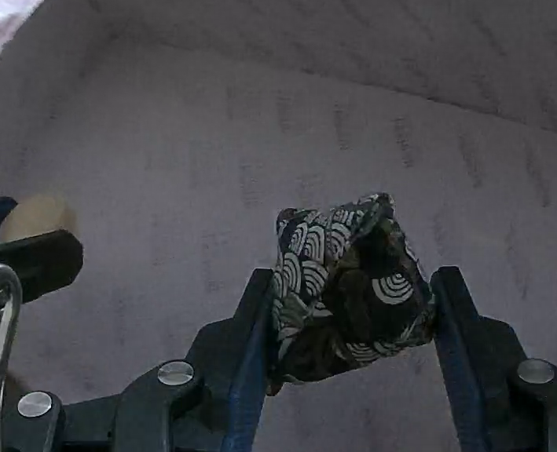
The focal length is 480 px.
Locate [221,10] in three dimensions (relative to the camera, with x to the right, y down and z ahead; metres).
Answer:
(-0.026, -0.087, 0.183)

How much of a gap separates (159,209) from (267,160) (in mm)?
50

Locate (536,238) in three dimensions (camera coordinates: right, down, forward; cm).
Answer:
(9.1, 0.7, 15.5)

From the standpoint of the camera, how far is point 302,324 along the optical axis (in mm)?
99

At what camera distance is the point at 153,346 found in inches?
6.93

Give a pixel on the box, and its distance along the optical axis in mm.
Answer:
(437, 180), 173 mm

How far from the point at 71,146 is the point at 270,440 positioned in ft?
0.546

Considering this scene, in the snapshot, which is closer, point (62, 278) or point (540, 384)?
point (540, 384)

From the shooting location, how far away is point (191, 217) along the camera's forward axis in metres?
0.193

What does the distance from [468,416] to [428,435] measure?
0.236ft

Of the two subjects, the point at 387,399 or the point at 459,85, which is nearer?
the point at 387,399

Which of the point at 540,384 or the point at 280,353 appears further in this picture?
the point at 280,353

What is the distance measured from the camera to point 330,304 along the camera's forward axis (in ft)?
0.320

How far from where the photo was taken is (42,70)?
21.7 centimetres

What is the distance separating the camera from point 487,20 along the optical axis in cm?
13.3

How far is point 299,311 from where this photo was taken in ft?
0.327

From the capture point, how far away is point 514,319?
5.80 inches

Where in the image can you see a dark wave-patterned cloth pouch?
(350, 290)

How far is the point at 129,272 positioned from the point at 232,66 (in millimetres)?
104
